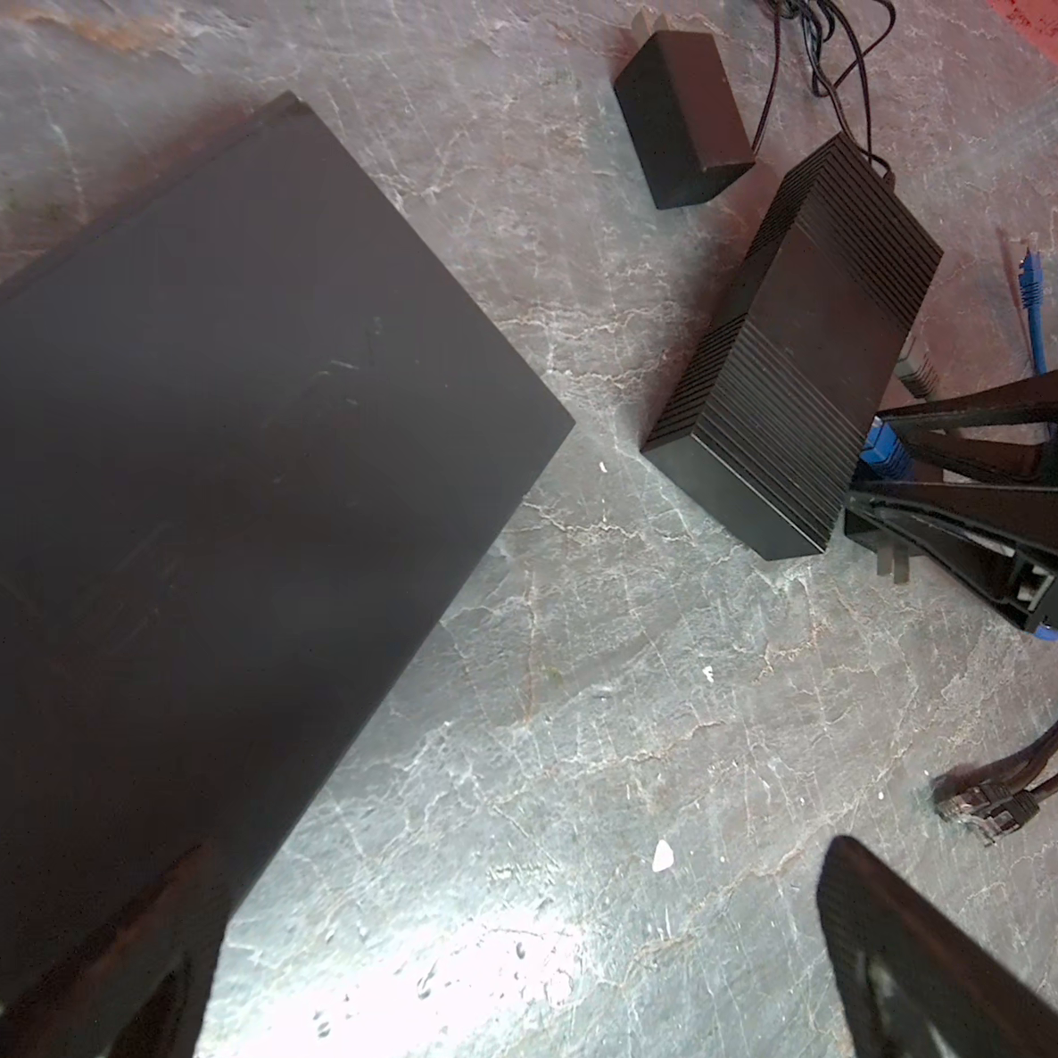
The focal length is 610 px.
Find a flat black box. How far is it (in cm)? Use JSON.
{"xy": [90, 509], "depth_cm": 11.1}
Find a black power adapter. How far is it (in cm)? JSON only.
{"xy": [683, 121], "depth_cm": 22.0}
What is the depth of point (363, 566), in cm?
13.6
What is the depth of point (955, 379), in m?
0.353
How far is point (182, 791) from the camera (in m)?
0.112
